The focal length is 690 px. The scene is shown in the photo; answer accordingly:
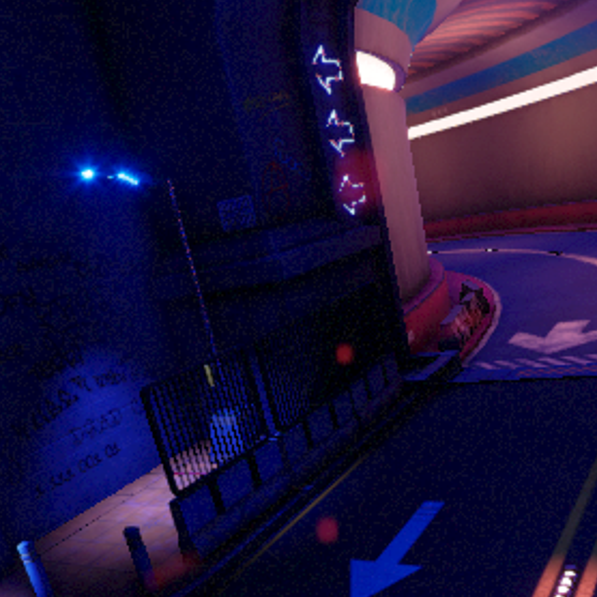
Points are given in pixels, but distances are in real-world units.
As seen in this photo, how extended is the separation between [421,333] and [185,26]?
10655 mm

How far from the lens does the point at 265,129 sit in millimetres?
15198

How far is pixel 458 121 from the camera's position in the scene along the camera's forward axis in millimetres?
53014

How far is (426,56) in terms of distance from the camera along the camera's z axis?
156ft

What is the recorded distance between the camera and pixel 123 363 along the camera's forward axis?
14964 mm

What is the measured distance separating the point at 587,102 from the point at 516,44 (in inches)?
209

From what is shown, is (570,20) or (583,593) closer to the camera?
(583,593)

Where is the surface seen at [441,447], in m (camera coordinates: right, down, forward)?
(2.81, 2.96, 13.02)

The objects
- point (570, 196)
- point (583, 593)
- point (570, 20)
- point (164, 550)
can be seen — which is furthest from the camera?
point (570, 196)

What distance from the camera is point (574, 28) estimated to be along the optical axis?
129 ft

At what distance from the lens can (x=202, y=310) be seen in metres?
14.4

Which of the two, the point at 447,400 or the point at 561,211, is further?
the point at 561,211

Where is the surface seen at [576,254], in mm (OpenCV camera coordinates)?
(13207, -1858, 32753)

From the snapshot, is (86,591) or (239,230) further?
(239,230)

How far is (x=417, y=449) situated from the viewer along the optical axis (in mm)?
13194

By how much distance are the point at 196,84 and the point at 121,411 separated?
6.77m

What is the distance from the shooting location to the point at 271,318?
14597 mm

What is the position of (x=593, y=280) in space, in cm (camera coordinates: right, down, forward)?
(1115, -53, 2584)

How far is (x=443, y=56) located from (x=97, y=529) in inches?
1663

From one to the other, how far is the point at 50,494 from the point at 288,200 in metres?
7.83

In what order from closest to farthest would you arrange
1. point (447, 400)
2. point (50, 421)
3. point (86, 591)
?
point (86, 591)
point (50, 421)
point (447, 400)

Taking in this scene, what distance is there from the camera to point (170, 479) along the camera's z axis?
10209 mm

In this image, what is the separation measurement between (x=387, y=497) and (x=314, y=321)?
12.9 feet
